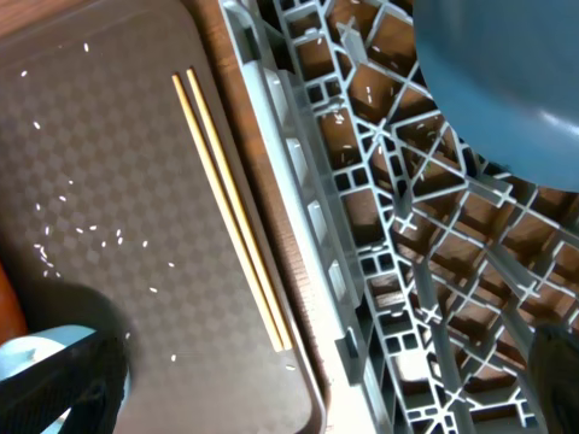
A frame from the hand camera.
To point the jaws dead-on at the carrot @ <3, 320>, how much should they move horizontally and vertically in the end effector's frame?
0.295 m left / 0.160 m down
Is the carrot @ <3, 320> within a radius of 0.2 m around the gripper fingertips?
No
